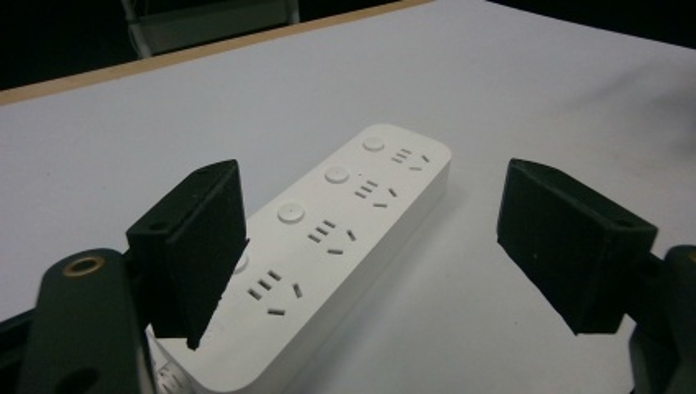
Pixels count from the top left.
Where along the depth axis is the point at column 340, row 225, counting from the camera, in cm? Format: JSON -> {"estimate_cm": 19.8}
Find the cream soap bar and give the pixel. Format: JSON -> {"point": null}
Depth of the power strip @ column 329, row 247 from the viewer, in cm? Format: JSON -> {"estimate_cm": 18.7}
